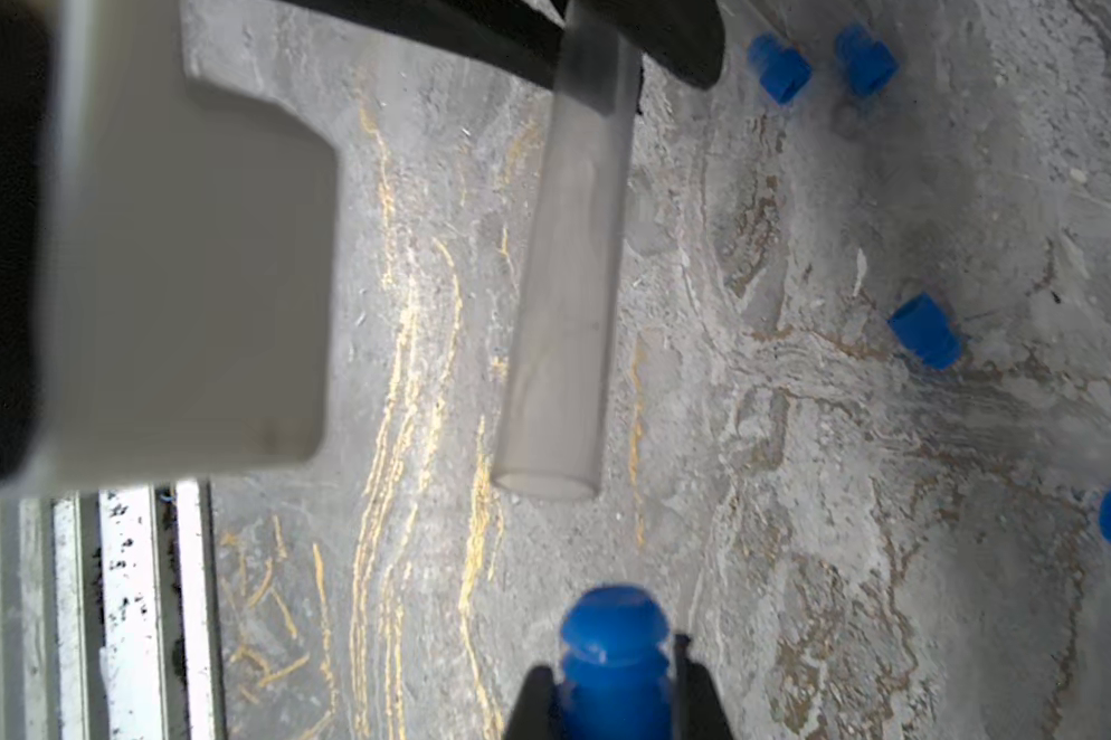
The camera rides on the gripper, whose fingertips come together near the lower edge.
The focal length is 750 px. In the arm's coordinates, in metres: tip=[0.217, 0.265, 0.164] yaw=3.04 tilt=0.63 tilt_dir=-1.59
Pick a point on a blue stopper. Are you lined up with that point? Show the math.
Blue stopper: at (617, 728)
Going straight down, the gripper lands at: (643, 717)
Error right in the image ~ -0.002 m
Error up in the image ~ 0.003 m
Image right, in the arm's axes = (cos(yaw), sin(yaw)) = (cos(3.04), sin(3.04)) = (-0.995, 0.101)
Image up, in the arm's axes = (-sin(yaw), cos(yaw)) = (-0.101, -0.995)
Move = error right * image right + error up * image up = -0.002 * (-0.995, 0.101) + 0.003 * (-0.101, -0.995) = (0.002, -0.003) m
New position = tip + move = (0.217, 0.265) + (0.002, -0.003) = (0.219, 0.262) m
Length of the move = sqrt(0.002**2 + (-0.003)**2) = 0.004 m
Lined up (within 0.02 m)? 0.004 < 0.02, so yes
